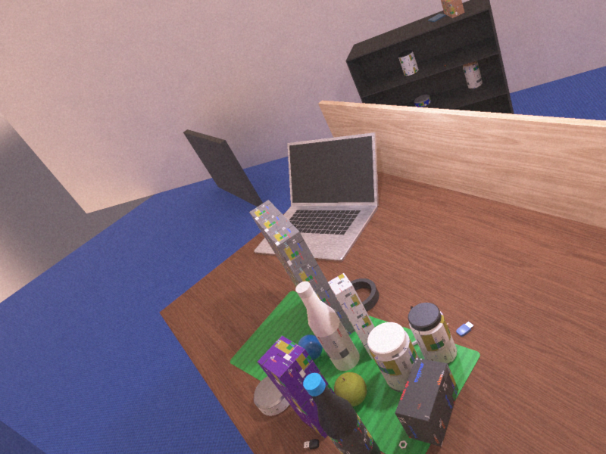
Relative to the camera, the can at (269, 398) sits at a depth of 39.0 in.
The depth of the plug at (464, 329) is 37.4 in.
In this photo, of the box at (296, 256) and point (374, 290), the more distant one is point (374, 290).
